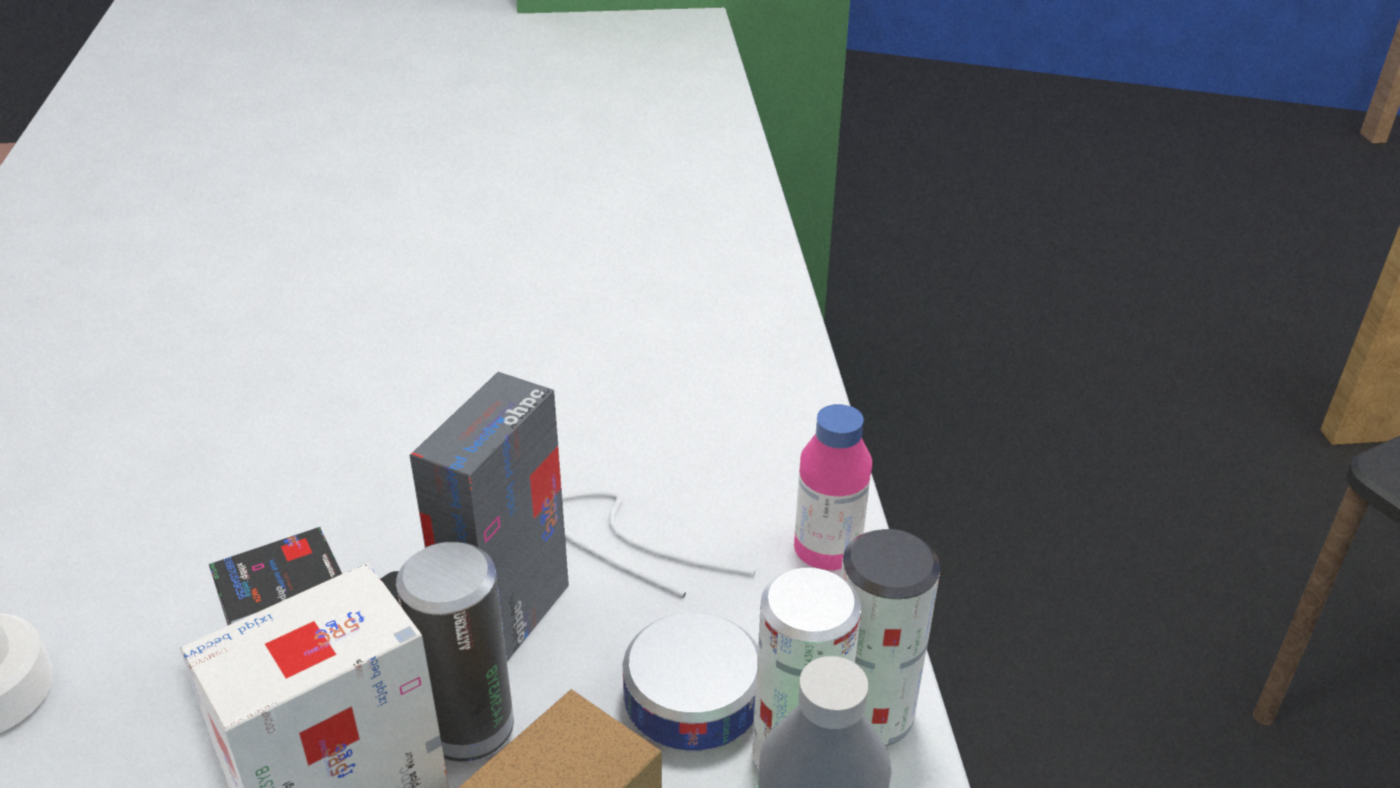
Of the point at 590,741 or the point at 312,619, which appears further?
the point at 590,741

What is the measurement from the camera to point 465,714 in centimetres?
72.8

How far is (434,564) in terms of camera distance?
0.70 m

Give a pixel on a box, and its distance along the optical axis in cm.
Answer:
[500, 495], 74.7 cm

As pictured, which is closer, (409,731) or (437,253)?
(409,731)

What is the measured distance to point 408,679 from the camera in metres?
0.64

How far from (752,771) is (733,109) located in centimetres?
88.6

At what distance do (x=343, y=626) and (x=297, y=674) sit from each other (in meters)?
0.03

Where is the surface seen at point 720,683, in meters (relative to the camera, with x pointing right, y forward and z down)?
(0.012, 0.763, 0.170)

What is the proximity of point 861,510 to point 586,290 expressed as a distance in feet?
1.32

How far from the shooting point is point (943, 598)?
2.00 m

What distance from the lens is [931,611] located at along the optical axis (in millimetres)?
715

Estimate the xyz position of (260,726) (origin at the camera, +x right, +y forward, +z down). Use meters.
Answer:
(-0.201, 0.592, 0.152)

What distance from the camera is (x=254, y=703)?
592mm

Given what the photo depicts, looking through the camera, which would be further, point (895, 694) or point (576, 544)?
point (576, 544)

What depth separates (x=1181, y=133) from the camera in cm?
328.1

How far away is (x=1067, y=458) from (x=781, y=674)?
5.554ft

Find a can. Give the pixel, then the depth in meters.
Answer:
(691,681), 0.764 meters

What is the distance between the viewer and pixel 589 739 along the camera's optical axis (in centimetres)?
71.6
